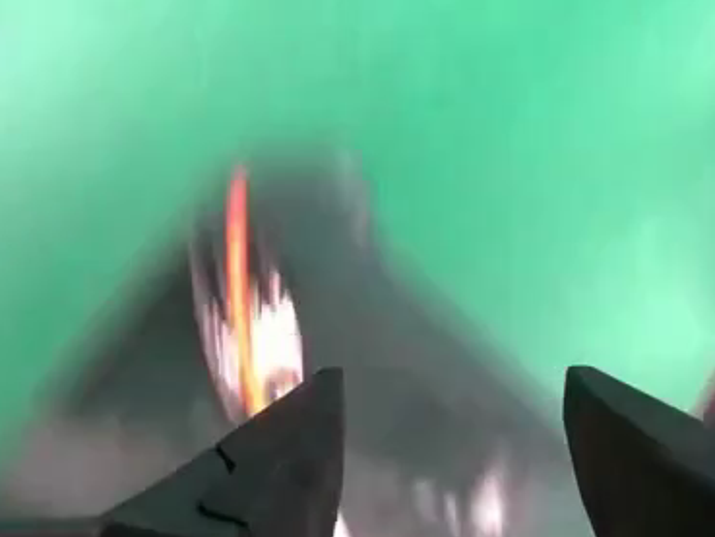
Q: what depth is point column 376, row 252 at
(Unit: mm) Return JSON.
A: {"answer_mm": 227}
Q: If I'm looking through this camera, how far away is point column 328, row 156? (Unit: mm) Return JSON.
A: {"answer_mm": 218}
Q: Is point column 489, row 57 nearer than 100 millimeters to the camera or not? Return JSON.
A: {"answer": false}
